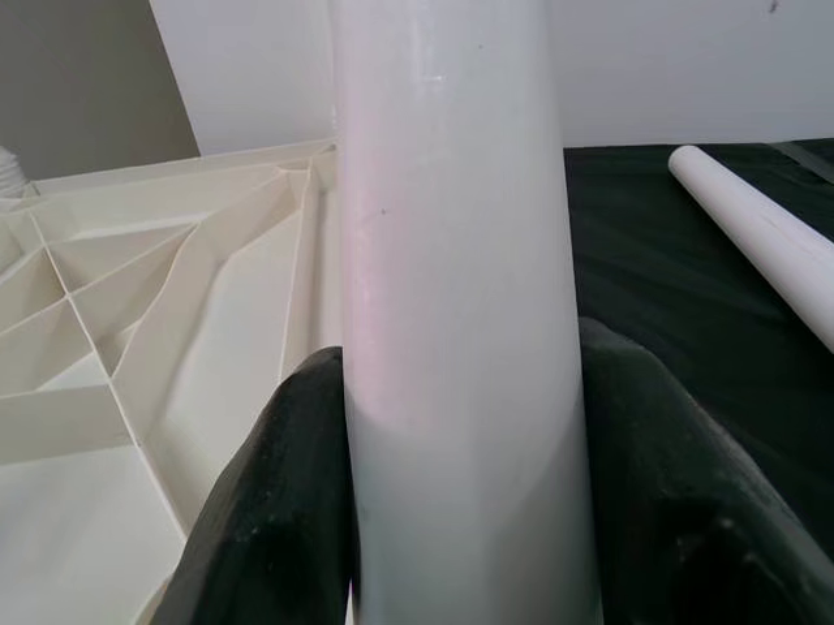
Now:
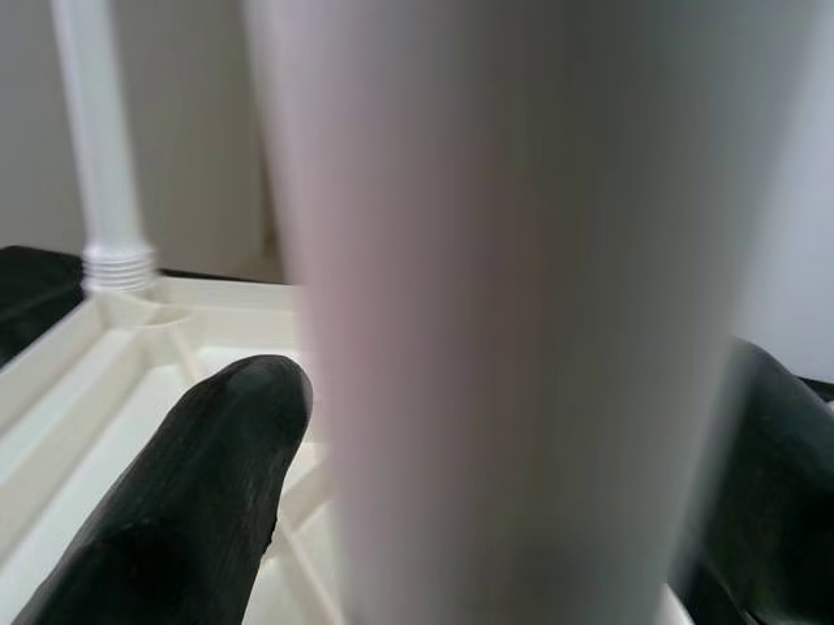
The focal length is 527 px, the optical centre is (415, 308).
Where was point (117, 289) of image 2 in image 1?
out of view
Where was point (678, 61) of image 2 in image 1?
out of view
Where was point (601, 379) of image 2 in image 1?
out of view
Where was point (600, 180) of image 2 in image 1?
out of view
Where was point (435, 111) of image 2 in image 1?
out of view
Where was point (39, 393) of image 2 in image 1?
out of view
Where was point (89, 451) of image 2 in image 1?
out of view
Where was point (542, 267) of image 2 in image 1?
out of view
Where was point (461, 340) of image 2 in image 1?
out of view
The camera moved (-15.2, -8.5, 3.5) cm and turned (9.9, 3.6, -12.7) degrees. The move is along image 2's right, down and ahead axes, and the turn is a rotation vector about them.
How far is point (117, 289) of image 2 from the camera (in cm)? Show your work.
Match in image 1: out of view, so can't triangulate
Estimated depth: about 36.1 cm
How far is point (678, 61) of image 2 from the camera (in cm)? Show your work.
Match in image 1: out of view, so can't triangulate
Estimated depth: about 6.2 cm
